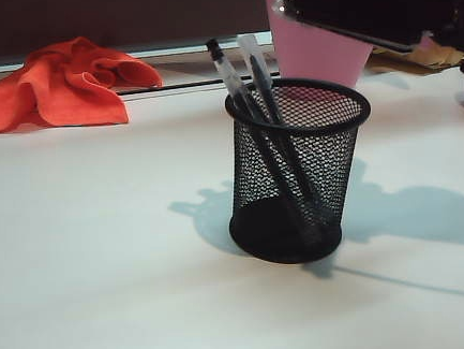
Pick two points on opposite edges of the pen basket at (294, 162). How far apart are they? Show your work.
Actual span ≈ 12.3 cm
Edge pixels: (297, 80), (297, 262)
Apparent span = 262 − 80 = 182 px
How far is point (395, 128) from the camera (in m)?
0.506
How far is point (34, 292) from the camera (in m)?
0.305
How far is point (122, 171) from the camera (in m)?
0.432
